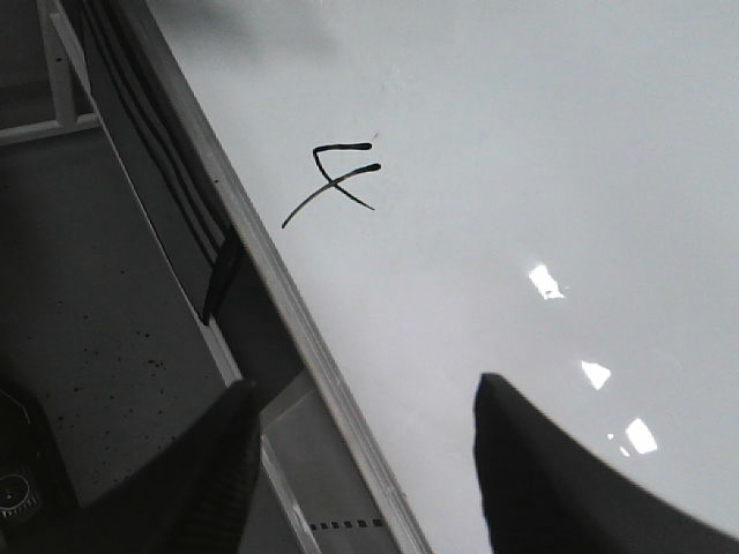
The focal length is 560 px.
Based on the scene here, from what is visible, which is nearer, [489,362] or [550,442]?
[550,442]

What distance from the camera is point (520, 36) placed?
31.3 cm

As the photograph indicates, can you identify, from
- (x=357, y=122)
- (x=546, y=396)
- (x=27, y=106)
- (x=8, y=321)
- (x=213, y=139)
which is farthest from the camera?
(x=27, y=106)

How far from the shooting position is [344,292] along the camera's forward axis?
366mm

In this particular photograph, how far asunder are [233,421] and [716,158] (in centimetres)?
27.0

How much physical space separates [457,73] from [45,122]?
1.130m

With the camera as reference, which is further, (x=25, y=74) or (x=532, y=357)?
(x=25, y=74)

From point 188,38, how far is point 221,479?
1.321 feet

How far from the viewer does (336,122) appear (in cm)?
36.8

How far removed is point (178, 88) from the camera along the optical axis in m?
0.416

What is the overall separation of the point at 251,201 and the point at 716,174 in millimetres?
277

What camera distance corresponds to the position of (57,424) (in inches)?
39.43

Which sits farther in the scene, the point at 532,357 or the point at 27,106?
the point at 27,106

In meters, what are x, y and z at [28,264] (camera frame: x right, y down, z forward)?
(-0.669, 0.000, 1.103)

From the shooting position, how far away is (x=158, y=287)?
1170 mm

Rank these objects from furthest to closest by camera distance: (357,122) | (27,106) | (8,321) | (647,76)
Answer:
(27,106), (8,321), (357,122), (647,76)

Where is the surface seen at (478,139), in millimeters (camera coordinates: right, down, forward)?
(60, -73, 327)

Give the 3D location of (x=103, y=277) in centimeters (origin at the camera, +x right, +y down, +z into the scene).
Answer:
(-54.3, 2.5, 114.1)

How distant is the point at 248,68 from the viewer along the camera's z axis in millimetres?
396

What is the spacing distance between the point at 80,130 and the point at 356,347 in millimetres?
1130

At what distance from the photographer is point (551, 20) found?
0.305 m

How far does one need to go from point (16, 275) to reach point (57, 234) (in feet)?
0.351

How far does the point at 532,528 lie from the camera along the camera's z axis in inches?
3.29
